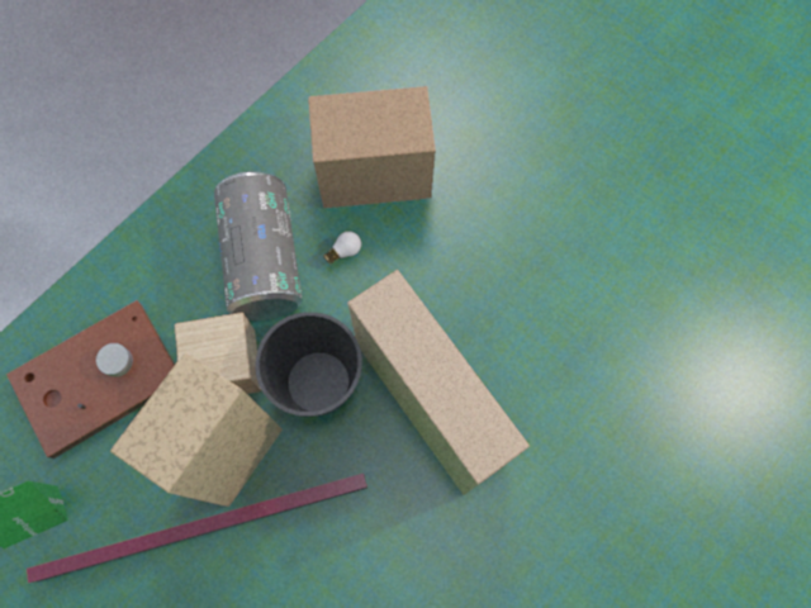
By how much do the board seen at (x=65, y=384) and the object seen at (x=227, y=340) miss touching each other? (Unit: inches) Roughly 0.4 inches
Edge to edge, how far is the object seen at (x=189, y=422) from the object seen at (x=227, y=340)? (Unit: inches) Roughly 0.2 inches
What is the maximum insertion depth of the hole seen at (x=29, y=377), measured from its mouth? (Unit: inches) Roughly 0.5 inches
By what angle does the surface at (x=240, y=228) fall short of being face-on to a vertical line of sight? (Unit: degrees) Roughly 16°
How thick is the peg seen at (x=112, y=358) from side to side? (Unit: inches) Roughly 1.1 inches
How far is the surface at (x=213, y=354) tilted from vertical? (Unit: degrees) Roughly 90°
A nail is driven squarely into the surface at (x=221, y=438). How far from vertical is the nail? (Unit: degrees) Roughly 90°
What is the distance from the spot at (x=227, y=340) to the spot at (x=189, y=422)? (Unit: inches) Roughly 6.0 inches
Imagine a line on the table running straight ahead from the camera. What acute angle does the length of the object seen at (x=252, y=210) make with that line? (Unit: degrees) Roughly 11°
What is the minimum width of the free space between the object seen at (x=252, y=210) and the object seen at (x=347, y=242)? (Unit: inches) Roughly 1.1 inches
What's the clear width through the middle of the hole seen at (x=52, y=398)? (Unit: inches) Roughly 0.6 inches
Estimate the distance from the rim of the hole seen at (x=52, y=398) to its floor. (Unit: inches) Roughly 0.3 inches
